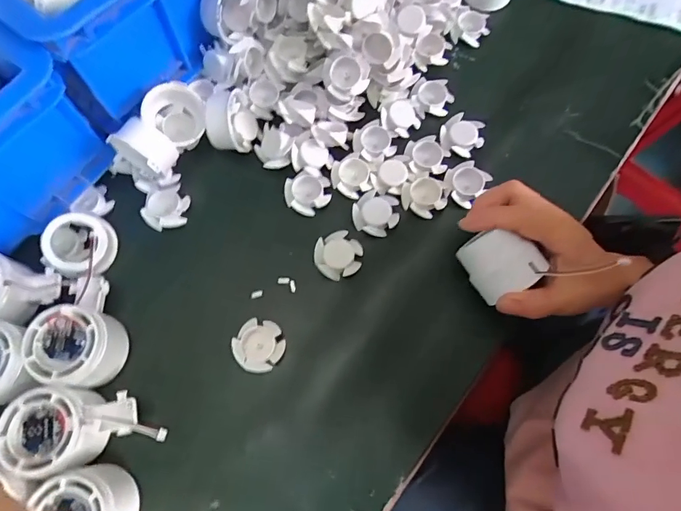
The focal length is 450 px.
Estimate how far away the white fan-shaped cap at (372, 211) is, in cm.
40.4
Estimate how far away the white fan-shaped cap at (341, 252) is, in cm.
38.9
